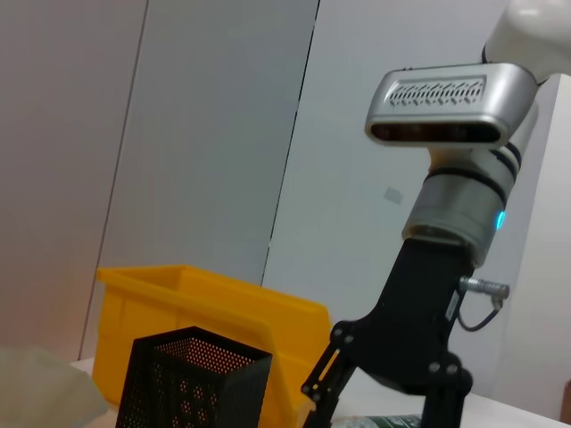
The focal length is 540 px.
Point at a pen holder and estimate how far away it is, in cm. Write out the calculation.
Location: (192, 384)
Endpoints: (126, 377), (268, 377)
Apparent size = 268 − 126 = 142 px
Actual size ≈ 9.4 cm
Distance = focal length × actual size ÷ apparent size = 540 × 9.4 ÷ 142 = 35.7 cm
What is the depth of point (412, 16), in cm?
90.6
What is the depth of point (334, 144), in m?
0.952
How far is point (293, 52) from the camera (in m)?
0.914
